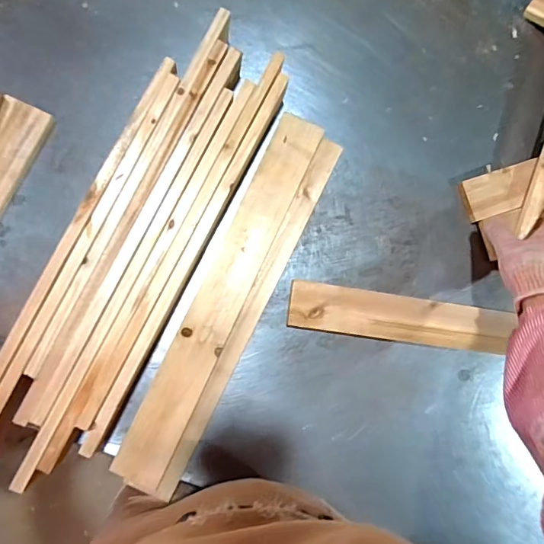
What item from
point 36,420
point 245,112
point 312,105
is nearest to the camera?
point 36,420

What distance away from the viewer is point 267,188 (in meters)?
0.543

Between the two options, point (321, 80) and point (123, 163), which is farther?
point (321, 80)

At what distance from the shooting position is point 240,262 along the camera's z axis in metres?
0.533

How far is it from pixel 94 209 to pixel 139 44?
9.54 inches

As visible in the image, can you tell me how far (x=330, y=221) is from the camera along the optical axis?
0.580 meters

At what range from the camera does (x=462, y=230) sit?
600 mm

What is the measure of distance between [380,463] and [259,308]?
0.849 feet

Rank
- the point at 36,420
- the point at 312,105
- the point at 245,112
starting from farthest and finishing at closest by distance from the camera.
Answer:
1. the point at 312,105
2. the point at 245,112
3. the point at 36,420

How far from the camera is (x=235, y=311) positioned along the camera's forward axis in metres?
0.529

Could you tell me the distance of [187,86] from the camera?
1.666ft

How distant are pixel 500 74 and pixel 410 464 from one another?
565mm

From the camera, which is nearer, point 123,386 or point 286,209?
point 123,386

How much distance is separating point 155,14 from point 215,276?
0.359m

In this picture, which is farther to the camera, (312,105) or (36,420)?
(312,105)

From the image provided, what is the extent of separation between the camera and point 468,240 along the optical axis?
0.600 meters

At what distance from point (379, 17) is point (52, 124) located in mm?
475

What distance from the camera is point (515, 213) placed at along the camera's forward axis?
0.587m

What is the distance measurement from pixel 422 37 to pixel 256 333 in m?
0.491

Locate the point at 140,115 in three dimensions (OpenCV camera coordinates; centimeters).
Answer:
(-15.3, -18.2, 49.8)

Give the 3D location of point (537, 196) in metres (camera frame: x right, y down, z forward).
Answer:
(0.353, -0.101, 0.568)

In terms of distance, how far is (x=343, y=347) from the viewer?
1.864ft

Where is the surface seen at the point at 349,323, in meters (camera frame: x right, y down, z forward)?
(0.100, 0.066, 0.553)
